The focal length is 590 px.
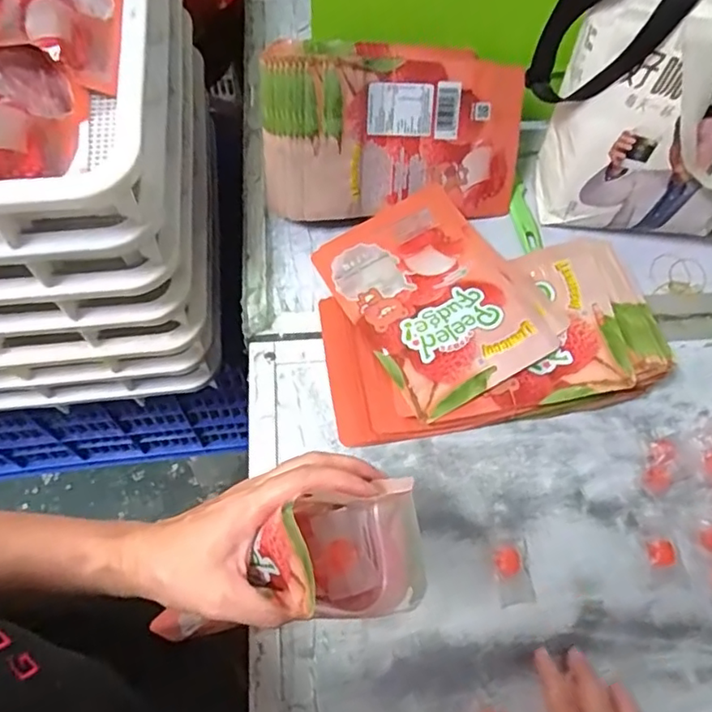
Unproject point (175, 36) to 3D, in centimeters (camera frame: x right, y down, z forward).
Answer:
(-20.7, -36.7, 67.8)

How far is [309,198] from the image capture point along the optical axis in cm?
62.3

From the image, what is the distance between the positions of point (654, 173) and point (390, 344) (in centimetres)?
30.8

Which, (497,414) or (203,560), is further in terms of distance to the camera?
(497,414)

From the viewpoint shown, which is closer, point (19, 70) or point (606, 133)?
point (19, 70)

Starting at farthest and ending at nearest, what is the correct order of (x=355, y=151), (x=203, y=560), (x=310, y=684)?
(x=355, y=151)
(x=310, y=684)
(x=203, y=560)

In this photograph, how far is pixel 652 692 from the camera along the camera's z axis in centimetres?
47.3

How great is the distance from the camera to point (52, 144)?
48.0 centimetres

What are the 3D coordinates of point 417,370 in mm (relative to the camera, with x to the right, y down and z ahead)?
(56, 13, 543)

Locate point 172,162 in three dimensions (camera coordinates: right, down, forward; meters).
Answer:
(-0.186, -0.196, 0.597)

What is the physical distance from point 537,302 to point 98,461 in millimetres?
940

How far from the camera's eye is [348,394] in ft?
1.863

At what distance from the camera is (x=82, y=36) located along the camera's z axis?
0.521m

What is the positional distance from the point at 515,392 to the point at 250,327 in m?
0.271

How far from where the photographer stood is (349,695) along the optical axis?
0.463 m

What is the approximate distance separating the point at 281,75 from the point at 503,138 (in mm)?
243

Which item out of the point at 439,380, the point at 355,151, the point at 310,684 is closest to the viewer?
the point at 310,684

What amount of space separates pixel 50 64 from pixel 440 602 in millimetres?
567

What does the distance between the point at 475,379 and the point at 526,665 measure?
240 millimetres

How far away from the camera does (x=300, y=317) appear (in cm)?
61.6

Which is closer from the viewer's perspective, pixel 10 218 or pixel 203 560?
pixel 203 560

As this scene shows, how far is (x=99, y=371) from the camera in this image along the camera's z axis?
0.699 m

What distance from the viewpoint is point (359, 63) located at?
58.2cm
